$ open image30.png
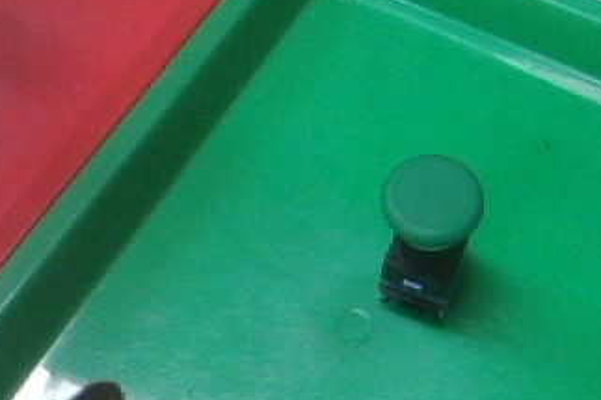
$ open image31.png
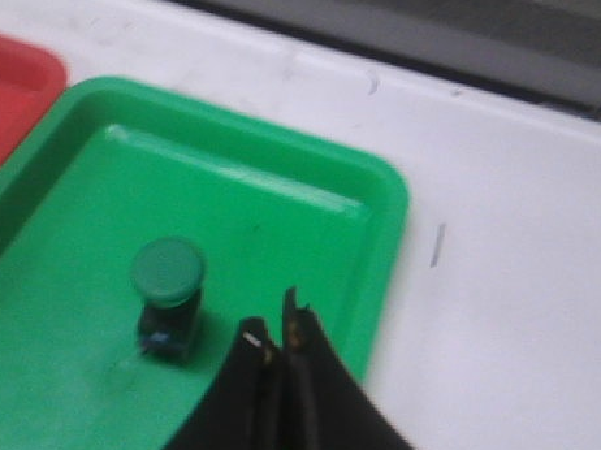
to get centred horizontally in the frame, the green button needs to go right.
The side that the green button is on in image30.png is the right.
